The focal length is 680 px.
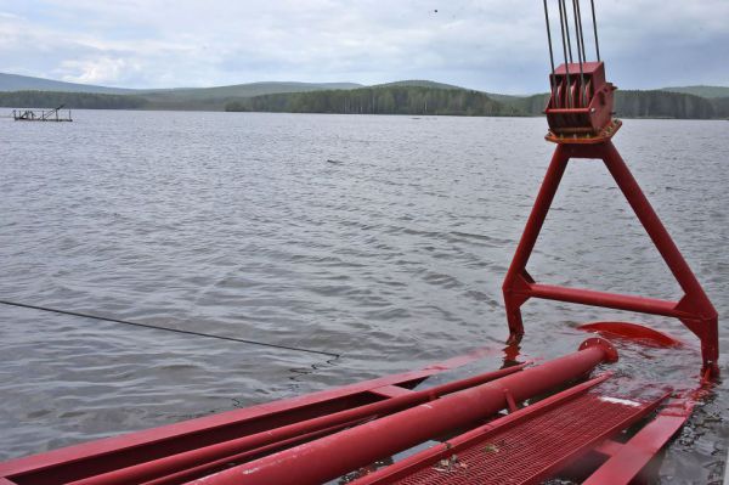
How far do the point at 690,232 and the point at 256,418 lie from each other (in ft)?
60.6

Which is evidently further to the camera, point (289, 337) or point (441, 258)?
point (441, 258)

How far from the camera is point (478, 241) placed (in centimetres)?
1891

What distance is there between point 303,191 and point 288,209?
21.1ft

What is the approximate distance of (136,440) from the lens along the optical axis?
205 inches

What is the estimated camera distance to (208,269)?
14438 millimetres

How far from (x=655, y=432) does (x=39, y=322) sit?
860 centimetres

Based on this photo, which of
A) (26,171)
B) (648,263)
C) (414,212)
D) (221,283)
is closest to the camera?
(221,283)

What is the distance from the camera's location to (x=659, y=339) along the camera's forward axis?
940 cm

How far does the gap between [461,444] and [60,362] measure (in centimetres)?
596

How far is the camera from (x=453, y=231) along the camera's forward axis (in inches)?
800

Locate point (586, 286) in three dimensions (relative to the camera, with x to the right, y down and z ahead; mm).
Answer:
(4586, 905, 14109)

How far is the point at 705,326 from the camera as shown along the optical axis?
779 centimetres

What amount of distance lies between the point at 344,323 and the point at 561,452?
6.02 meters

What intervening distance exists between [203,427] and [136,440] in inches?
20.8

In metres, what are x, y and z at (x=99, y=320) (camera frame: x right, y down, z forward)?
(-4.12, 1.21, 10.59)

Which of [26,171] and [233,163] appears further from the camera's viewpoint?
[233,163]

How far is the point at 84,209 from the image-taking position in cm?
2323

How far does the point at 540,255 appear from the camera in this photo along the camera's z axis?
1711cm

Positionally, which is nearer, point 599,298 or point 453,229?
point 599,298

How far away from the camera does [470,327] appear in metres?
11.1

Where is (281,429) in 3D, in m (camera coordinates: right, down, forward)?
(-0.59, 1.34, 4.87)

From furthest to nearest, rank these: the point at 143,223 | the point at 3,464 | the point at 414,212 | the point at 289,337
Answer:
the point at 414,212
the point at 143,223
the point at 289,337
the point at 3,464
